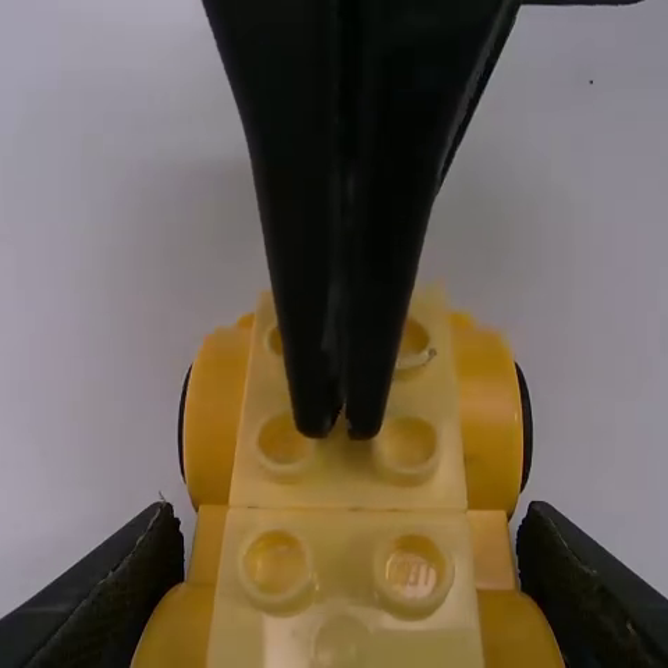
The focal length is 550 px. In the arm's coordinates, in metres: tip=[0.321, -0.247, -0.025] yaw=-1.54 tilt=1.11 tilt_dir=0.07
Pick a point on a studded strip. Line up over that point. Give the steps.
Studded strip: pixel (347, 487)
Spot straight below the gripper: (340, 536)
Error right in the image ≈ 0.004 m
Error up in the image ≈ -0.004 m
Image right, in the arm's axes = (cos(yaw), sin(yaw)) = (cos(-1.54), sin(-1.54)) = (0.031, -1.000)
Image up, in the arm's axes = (-sin(yaw), cos(yaw)) = (1.000, 0.031)
Move = error right × image right + error up × image up = 0.004 × (0.031, -1.000) + (-0.004) × (1.000, 0.031) = (-0.004, -0.004) m
Goal = tip + move = (0.321, -0.247) + (-0.004, -0.004) = (0.317, -0.251) m
Length of the move = √((-0.004)² + (-0.004)²) = 0.006 m
Lined up to begin with (within 0.02 m)? 0.006 < 0.02, so yes
